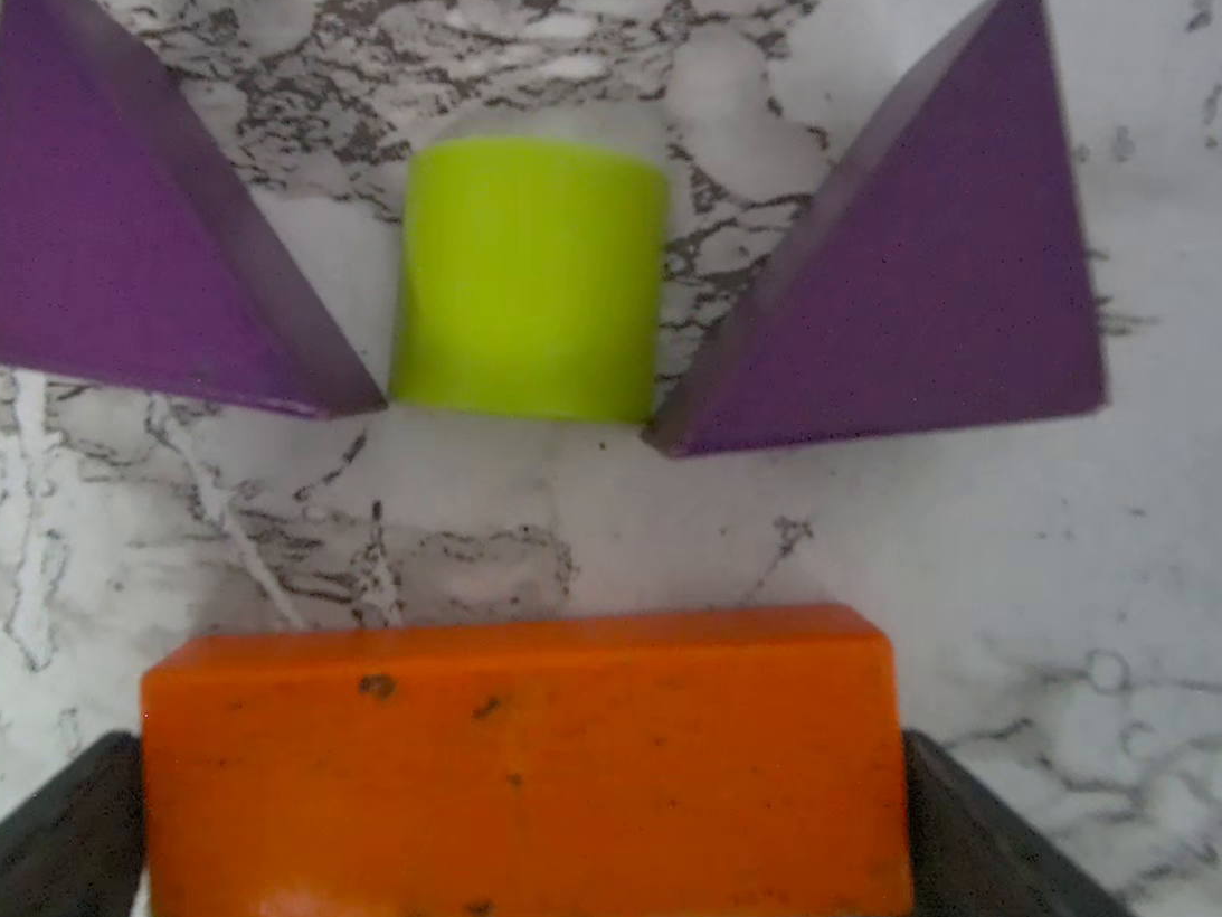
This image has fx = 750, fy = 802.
estimated depth of the orange bar at (x=520, y=791): 8.6 centimeters
the lime-green stub at (x=533, y=279) width (real): 3.3 centimeters
spatial distance the orange bar at (x=520, y=791) to the lime-green stub at (x=533, y=279): 5.4 centimeters
